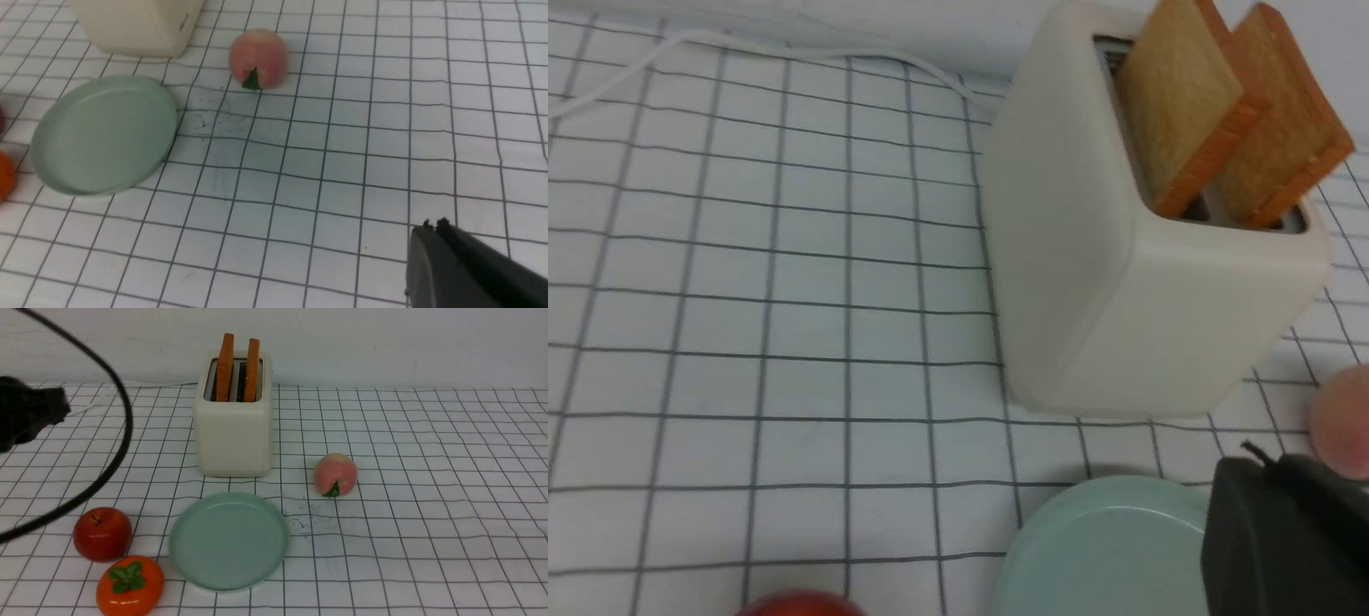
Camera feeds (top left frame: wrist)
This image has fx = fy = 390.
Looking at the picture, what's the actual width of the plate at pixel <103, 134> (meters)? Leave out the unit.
0.190
